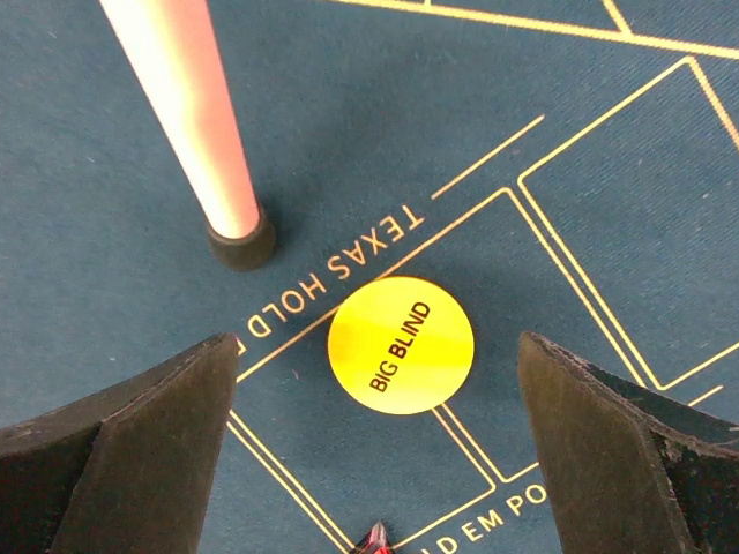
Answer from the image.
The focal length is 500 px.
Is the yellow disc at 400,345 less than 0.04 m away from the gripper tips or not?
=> Yes
